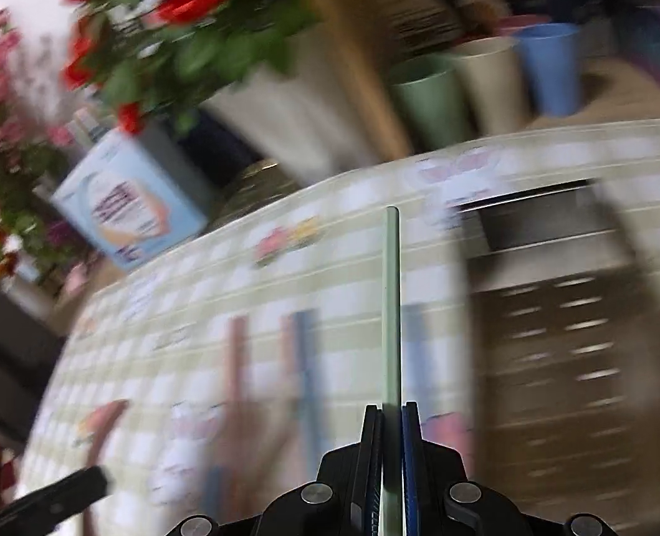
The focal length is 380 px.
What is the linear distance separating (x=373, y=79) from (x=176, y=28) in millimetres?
183

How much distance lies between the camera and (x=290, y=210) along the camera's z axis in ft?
1.385

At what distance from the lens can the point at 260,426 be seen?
245 mm

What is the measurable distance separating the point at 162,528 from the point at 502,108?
0.503m

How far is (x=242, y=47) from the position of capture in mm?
267

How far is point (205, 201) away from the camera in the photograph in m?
0.625

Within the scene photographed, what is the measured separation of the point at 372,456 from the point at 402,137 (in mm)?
331

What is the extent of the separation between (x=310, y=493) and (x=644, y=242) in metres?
0.244

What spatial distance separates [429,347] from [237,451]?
149 millimetres

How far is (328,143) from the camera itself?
40.1cm

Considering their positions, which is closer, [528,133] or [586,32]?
[528,133]

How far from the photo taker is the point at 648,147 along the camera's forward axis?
0.779ft

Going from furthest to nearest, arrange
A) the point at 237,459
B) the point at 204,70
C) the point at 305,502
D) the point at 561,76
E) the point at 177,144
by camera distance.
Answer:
the point at 177,144, the point at 561,76, the point at 204,70, the point at 237,459, the point at 305,502

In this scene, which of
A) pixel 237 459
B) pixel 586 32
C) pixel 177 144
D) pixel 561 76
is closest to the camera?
pixel 237 459

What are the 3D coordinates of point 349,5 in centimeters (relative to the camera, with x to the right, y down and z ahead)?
(0.7, -25.5, 31.0)

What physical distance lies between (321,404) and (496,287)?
0.133 meters

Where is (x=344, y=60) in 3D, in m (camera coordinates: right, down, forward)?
(0.006, -0.185, 0.306)

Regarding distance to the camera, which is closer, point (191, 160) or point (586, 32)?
point (586, 32)

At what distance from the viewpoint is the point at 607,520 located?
0.348 ft

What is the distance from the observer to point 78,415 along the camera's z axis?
1.362ft

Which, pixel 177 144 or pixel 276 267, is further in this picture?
pixel 177 144

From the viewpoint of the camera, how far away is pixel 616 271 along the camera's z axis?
0.608 ft

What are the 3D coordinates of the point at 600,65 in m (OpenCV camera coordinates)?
(0.376, -0.325, 0.411)
